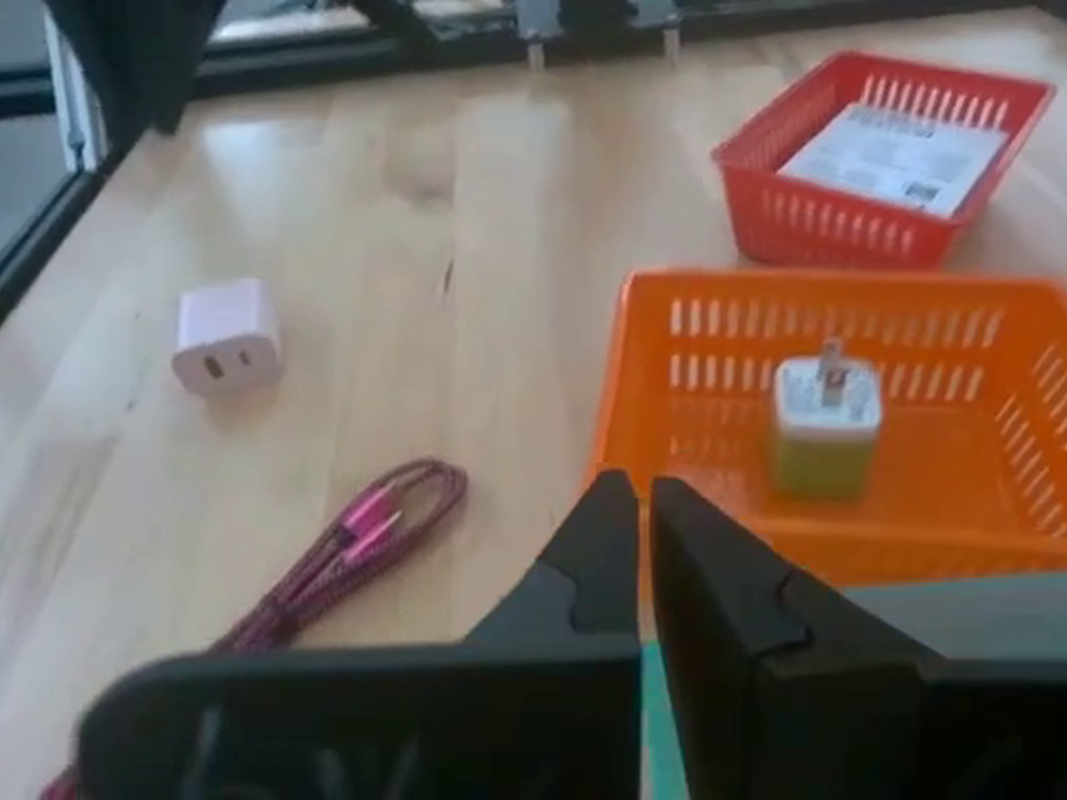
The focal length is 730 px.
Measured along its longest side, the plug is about 5.5 centimetres.
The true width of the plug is 3.3 centimetres.
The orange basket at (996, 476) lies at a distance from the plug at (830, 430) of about 7.6 centimetres.
